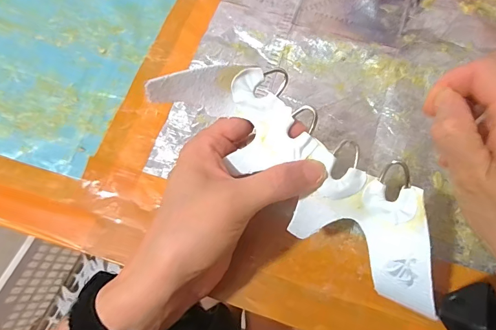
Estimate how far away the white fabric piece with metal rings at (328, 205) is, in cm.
22.8
